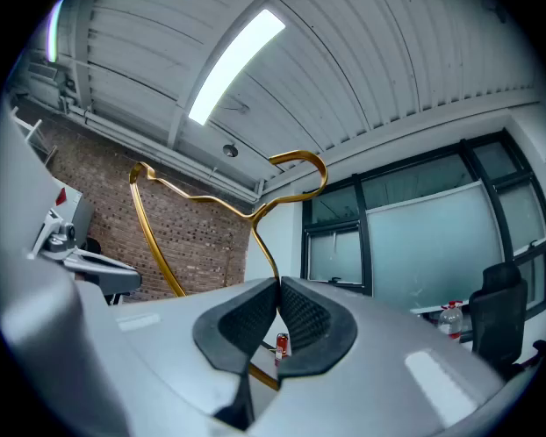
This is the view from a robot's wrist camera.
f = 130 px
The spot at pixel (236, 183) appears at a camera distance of 214 cm.
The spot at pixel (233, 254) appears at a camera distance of 234 cm.
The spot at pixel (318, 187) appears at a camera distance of 208 cm.
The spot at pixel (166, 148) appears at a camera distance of 140 cm.
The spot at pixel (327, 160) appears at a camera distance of 163 cm.
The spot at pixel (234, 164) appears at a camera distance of 220 cm.
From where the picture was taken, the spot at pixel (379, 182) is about 145 cm away.
